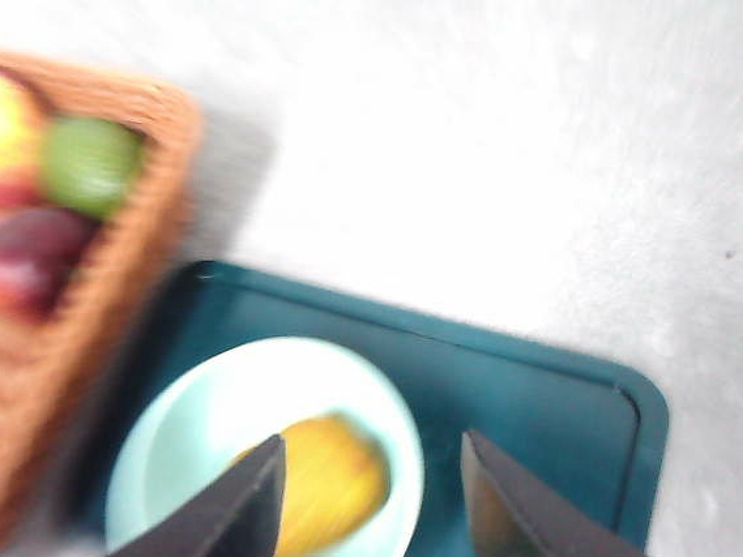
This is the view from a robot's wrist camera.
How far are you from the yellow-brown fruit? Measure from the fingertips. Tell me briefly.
approx 130 millimetres
